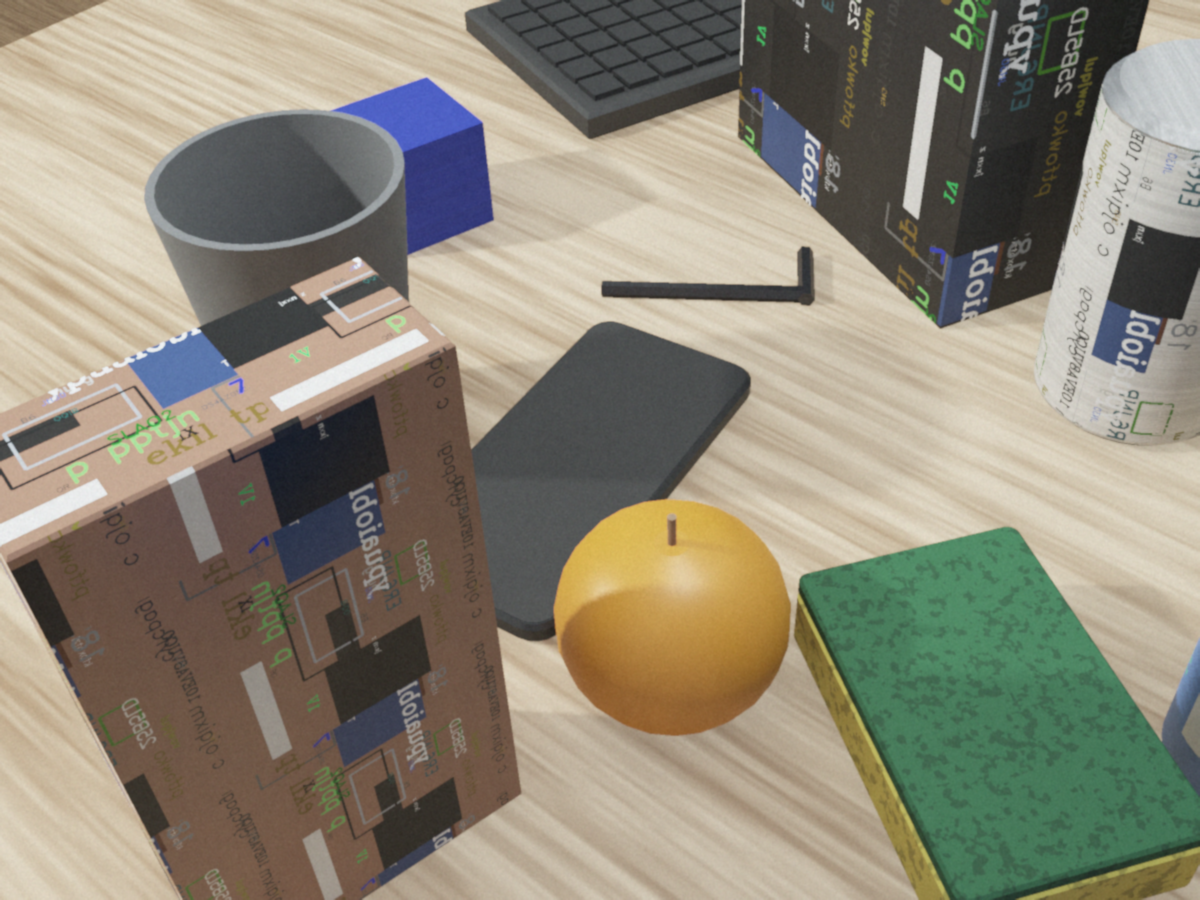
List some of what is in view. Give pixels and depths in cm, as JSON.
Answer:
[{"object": "box", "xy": [272, 590], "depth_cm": 26.8}]

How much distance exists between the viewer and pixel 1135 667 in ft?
1.305

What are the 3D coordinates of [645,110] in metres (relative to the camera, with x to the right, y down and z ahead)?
(0.021, -0.159, 0.628)

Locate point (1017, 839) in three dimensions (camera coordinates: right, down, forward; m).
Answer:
(0.102, 0.096, 0.328)

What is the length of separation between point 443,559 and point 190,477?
0.234 ft

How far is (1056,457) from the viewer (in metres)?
0.462

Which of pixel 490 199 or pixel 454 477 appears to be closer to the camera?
pixel 454 477

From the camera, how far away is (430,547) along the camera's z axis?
0.954ft

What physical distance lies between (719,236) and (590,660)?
25.9 centimetres

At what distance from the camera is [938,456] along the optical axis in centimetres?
46.5

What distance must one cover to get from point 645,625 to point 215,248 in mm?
163

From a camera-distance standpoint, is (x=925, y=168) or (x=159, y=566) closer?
(x=159, y=566)

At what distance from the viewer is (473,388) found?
0.500 m

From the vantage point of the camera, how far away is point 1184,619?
410mm

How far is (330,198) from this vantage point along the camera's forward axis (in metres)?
0.453

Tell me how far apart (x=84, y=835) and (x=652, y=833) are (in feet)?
0.516

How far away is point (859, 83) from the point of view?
1.674 ft

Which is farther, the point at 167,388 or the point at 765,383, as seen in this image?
the point at 765,383
